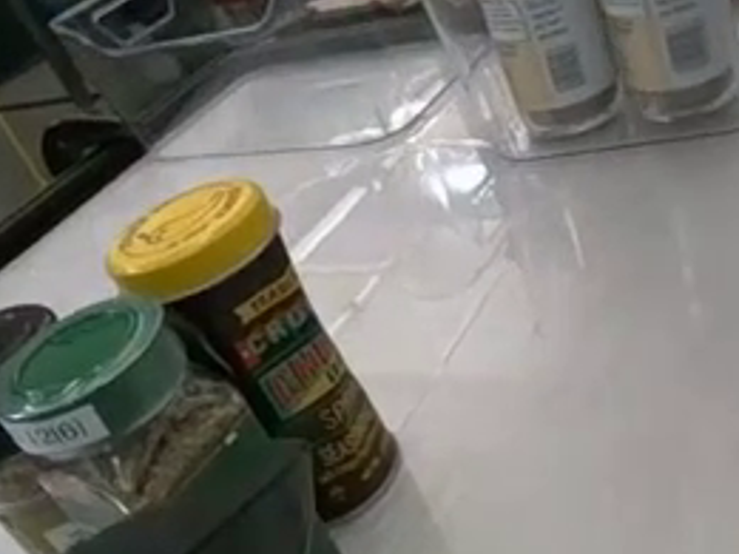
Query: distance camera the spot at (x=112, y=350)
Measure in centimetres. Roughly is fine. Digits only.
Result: 23
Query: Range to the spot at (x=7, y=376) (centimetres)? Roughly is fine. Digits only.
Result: 23
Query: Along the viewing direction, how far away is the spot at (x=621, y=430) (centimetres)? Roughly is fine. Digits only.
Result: 29
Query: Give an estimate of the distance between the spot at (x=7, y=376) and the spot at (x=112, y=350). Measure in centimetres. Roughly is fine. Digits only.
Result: 3
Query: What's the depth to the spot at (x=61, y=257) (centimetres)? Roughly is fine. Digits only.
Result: 61
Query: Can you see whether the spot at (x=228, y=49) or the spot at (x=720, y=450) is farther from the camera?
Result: spot at (x=228, y=49)
